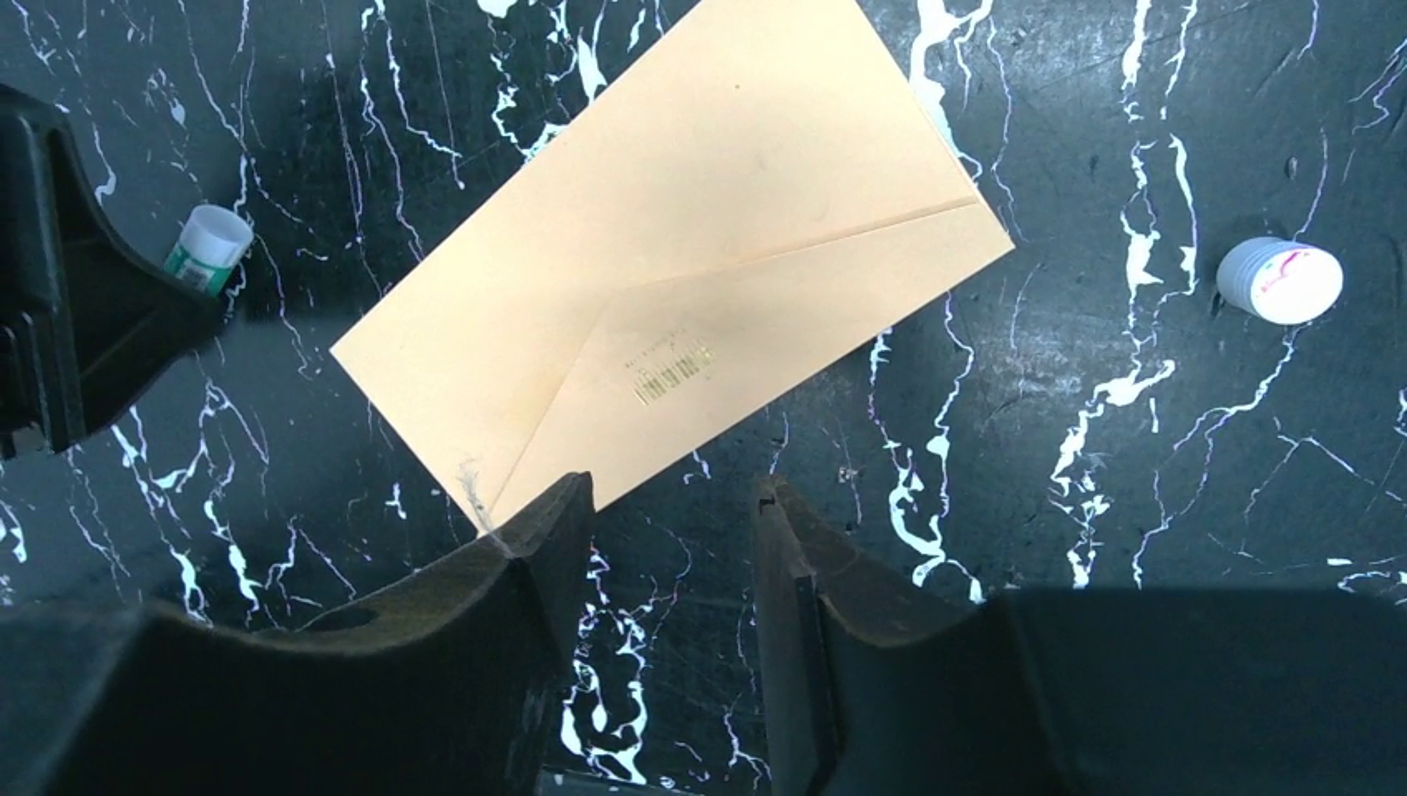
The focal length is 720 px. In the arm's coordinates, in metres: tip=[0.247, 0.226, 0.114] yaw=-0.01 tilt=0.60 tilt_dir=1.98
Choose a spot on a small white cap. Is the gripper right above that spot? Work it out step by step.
Small white cap: pixel (1280, 277)
Where the gripper would land: (756, 366)
Gap right in the image: about 0.137 m
Gap up in the image: about 0.038 m
Image right, in the arm's axes = (cos(yaw), sin(yaw)) = (cos(-0.01), sin(-0.01)) = (1.000, -0.010)
Image up, in the arm's axes = (-sin(yaw), cos(yaw)) = (0.010, 1.000)
Move = gap right * image right + gap up * image up = 0.137 * (1.000, -0.010) + 0.038 * (0.010, 1.000) = (0.137, 0.037) m
Target = tip + move = (0.247, 0.226) + (0.137, 0.037) = (0.384, 0.263) m
Length of the move = sqrt(0.137^2 + 0.037^2) = 0.142 m
Lined up (within 0.02 m)? 0.142 >= 0.02, so no
